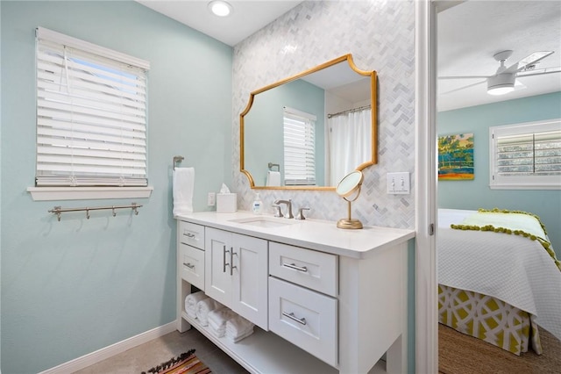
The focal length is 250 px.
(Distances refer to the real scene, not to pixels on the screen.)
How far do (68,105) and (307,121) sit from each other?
1538 millimetres

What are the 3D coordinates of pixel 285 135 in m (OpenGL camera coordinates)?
(0.04, 0.40, -2.01)

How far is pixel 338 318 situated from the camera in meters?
1.00

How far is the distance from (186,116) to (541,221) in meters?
5.07

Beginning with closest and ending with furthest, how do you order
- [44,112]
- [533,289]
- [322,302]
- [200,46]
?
[322,302] → [44,112] → [533,289] → [200,46]

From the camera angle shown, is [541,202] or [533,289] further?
[541,202]

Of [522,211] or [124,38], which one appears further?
[522,211]

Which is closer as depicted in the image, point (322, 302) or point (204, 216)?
point (322, 302)

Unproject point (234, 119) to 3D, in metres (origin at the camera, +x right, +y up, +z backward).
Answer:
(-0.45, 0.65, -2.47)

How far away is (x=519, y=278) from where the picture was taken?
1.80 meters

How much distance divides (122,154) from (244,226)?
3.50 feet

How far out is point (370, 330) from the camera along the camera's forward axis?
1.02 metres

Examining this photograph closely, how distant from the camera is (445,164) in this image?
4.74 metres

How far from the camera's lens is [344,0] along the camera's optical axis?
5.36 ft

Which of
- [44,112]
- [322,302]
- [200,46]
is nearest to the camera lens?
[322,302]

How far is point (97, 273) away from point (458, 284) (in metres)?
2.68

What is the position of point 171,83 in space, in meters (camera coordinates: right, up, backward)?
(-0.88, 0.83, -2.06)

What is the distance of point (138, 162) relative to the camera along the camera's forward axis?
1880mm

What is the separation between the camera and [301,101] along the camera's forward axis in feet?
6.22

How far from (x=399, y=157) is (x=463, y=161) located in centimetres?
410

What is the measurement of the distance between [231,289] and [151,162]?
1.14 m

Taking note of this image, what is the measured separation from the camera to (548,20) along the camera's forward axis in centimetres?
220

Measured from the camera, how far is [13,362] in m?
1.40
